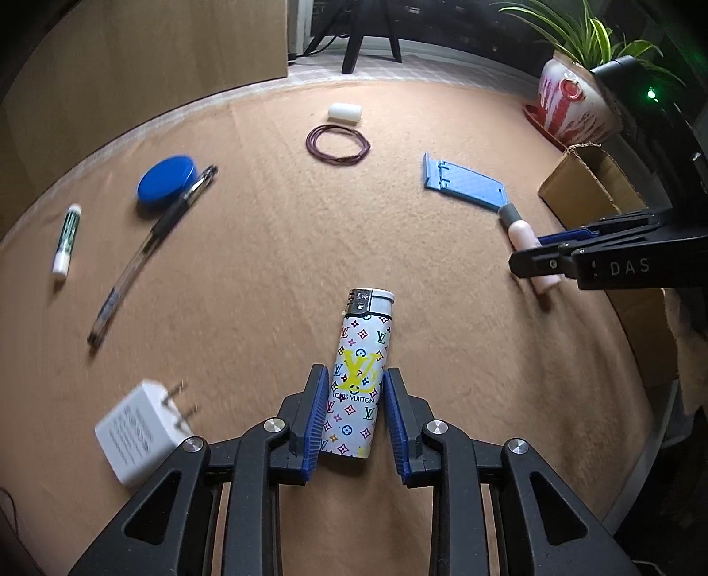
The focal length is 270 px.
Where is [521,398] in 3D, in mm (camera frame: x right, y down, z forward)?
(100, 58, 134)

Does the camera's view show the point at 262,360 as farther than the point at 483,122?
No

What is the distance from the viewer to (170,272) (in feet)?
0.441

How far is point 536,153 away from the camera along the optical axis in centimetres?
25.4

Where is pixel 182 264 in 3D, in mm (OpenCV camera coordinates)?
(-102, -23, 138)

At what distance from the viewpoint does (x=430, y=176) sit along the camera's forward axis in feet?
0.618

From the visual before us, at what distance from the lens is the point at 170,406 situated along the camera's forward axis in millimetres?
102

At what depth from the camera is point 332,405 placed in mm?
113

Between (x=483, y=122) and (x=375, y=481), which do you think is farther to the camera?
(x=483, y=122)

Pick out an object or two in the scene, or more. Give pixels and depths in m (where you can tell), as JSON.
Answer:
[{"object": "white patterned lighter", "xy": [359, 372], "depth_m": 0.116}, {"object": "blue lid", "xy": [166, 182], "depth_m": 0.145}, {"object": "pen", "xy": [146, 253], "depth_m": 0.135}, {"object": "lip balm", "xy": [67, 239]}, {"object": "charger plug", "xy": [142, 432], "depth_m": 0.082}, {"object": "tan mat", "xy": [266, 266], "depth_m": 0.144}]

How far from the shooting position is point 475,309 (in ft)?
0.499

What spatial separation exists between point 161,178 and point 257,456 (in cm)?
19.4

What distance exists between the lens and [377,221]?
0.544ft

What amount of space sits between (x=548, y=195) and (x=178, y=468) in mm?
319

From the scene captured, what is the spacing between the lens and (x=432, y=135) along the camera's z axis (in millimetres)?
219

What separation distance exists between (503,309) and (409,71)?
396 millimetres

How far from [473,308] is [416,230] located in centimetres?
6.1
